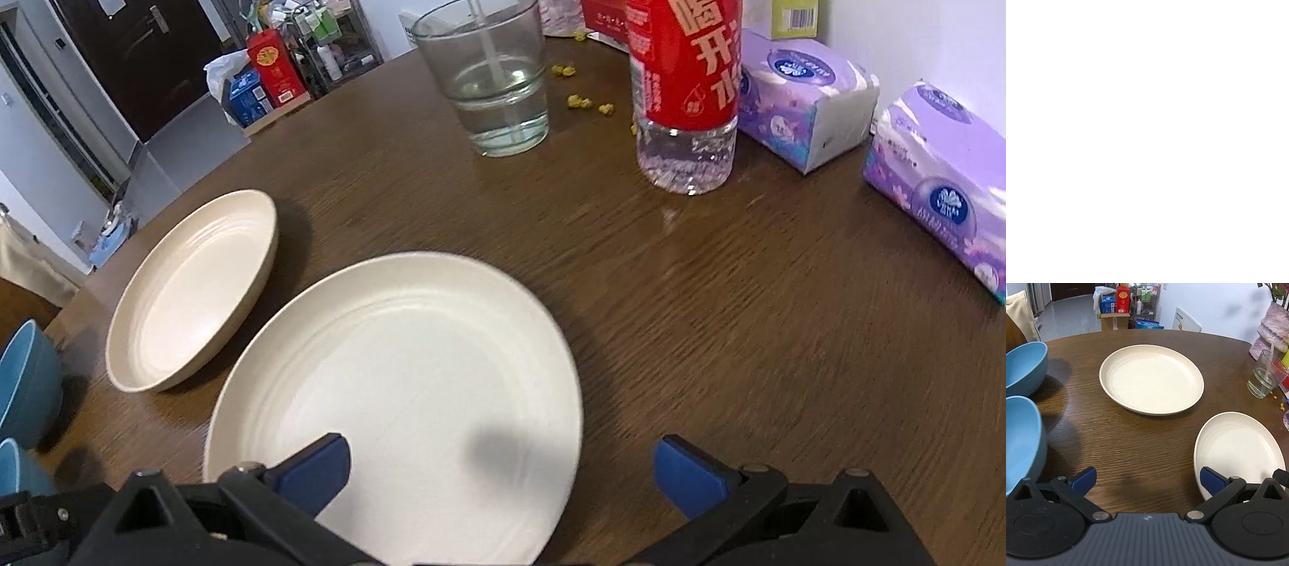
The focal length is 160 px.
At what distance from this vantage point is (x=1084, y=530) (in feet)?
0.155

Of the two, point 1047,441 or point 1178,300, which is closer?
point 1047,441

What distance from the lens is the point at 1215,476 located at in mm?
111

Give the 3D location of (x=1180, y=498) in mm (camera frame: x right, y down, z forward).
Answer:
(45, 101, 204)

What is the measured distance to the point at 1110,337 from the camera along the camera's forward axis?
396 millimetres

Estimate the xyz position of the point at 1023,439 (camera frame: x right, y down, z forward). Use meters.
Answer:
(-0.194, 0.022, 0.201)

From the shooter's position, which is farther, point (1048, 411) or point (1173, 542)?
point (1048, 411)

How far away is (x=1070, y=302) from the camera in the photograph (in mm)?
2620

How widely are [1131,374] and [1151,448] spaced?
6.08 inches

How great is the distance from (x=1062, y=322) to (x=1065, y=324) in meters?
0.180

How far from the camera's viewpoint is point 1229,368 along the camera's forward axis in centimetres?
38.7

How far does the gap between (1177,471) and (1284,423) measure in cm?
32.5

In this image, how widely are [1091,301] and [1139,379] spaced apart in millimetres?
3609

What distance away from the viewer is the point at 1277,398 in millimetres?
359

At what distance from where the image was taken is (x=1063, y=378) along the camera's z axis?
296 millimetres

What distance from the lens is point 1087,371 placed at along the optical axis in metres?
0.311

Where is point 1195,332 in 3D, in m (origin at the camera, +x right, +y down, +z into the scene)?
(0.161, -0.313, 0.477)

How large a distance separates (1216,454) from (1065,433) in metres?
0.242

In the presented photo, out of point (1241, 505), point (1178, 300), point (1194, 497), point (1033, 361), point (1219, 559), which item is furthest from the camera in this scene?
point (1178, 300)

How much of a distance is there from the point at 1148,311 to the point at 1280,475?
78.27 inches

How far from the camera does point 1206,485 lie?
121 millimetres

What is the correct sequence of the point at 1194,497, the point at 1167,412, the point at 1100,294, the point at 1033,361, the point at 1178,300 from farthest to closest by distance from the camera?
the point at 1100,294 > the point at 1178,300 > the point at 1033,361 > the point at 1167,412 > the point at 1194,497

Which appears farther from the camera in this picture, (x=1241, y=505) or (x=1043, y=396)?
(x=1043, y=396)
